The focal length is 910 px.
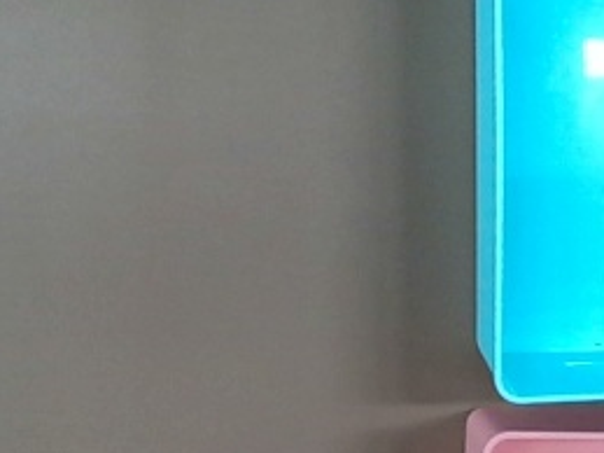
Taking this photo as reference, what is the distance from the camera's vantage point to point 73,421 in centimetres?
61.9

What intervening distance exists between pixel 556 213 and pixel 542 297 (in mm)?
57

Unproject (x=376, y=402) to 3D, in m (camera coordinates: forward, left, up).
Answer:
(0.620, -0.051, -0.123)

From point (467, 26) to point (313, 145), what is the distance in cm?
12.7

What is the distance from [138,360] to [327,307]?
0.446 ft

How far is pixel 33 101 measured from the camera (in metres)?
0.612

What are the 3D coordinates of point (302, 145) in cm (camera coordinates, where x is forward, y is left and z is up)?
(61.5, 0.1, 5.3)

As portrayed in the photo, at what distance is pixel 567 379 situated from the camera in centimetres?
55.8

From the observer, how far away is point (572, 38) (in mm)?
613

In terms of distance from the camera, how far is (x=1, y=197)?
2.014 ft

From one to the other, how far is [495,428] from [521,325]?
0.275 ft

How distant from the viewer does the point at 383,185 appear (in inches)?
24.23

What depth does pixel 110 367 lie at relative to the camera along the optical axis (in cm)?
61.8

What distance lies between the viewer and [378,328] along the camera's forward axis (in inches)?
24.35

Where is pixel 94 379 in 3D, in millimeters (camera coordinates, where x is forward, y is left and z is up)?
(618, 145, -107)

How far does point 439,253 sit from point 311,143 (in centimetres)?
11.4

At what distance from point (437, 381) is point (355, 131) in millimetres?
179

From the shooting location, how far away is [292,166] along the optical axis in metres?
0.615
